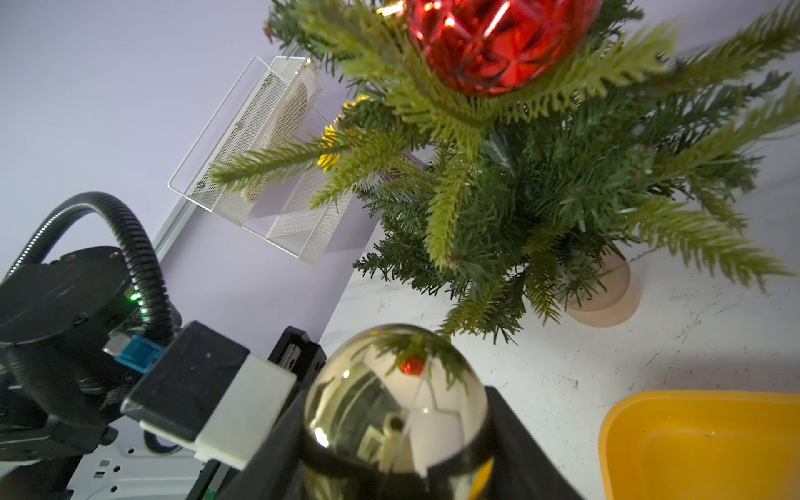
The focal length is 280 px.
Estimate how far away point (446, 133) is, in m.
0.098
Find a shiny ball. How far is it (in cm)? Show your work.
Position in the image: (490, 44)
Edges: (418, 47), (575, 47)
Size in pixels = 575 - 418 = 157 px
True size ≈ 4.3 cm
Depth = focal length · true size / size in pixels = 280 · 4.3 / 157 = 7.7 cm
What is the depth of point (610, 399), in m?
0.285
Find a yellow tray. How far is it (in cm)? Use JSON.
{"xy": [687, 445], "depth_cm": 23.6}
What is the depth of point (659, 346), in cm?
27.7
